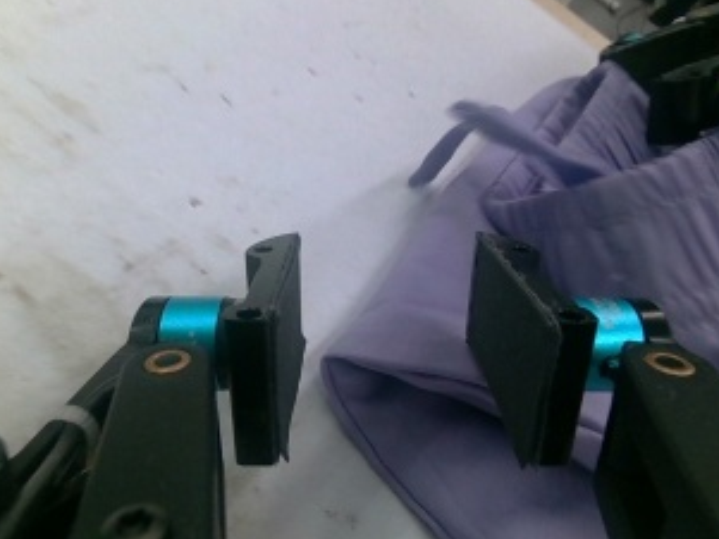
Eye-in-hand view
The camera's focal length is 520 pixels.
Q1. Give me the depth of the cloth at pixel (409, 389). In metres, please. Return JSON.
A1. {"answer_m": 0.109}

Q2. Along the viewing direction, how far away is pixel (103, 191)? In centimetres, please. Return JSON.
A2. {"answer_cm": 12.4}

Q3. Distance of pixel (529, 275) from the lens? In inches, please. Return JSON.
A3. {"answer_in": 3.4}

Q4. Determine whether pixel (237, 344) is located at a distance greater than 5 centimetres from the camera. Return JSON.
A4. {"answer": true}

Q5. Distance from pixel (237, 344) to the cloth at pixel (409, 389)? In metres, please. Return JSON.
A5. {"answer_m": 0.048}

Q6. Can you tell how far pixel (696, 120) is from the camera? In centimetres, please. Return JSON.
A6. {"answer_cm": 17.2}

